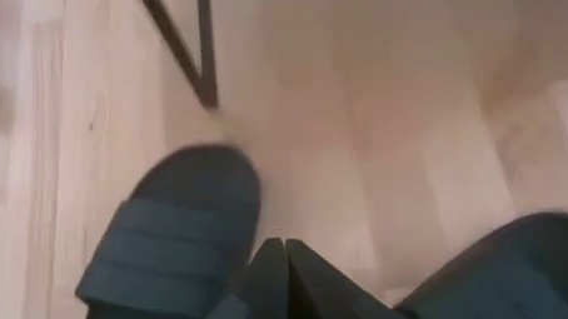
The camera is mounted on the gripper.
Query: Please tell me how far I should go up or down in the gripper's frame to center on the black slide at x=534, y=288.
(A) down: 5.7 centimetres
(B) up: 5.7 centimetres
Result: (A)
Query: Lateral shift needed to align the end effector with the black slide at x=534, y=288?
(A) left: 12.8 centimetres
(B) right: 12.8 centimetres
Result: (B)
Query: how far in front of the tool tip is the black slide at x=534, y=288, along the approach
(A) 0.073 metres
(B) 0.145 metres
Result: (A)
